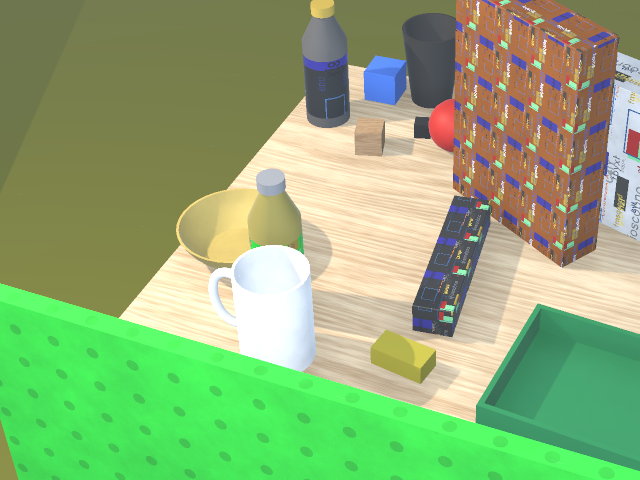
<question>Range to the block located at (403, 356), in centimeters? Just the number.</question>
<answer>131</answer>
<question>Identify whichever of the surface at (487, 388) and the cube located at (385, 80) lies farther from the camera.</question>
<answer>cube located at (385, 80)</answer>
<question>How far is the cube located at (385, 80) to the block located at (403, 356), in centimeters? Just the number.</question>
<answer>51</answer>
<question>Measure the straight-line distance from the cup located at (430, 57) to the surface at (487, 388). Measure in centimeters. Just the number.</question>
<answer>55</answer>
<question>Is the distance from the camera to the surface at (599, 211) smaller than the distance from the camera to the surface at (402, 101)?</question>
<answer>yes</answer>
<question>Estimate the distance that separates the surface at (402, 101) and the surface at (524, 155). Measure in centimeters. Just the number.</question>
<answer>35</answer>
